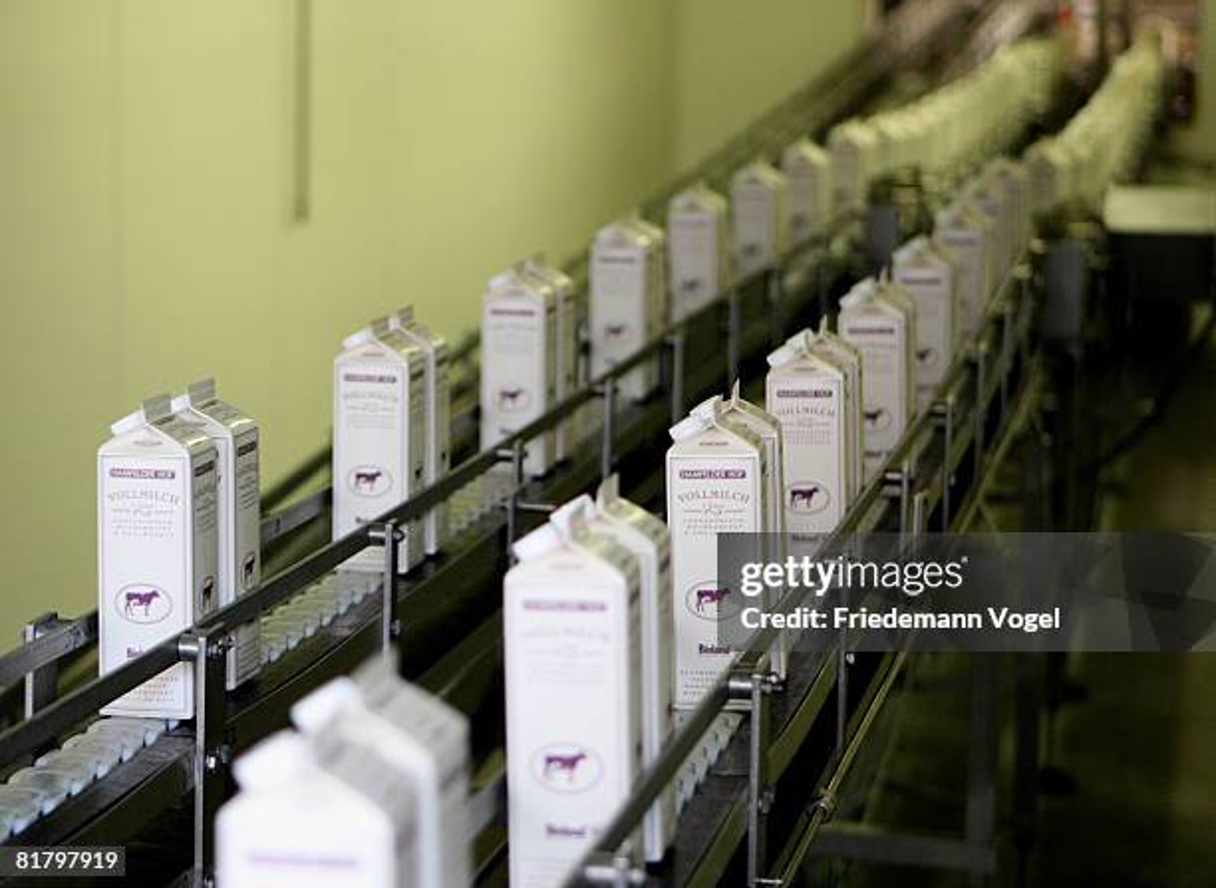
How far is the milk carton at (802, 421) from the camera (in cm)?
357.2
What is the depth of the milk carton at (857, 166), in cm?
896.9
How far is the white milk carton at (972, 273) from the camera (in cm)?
607.0
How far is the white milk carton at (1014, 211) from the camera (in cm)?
731.2
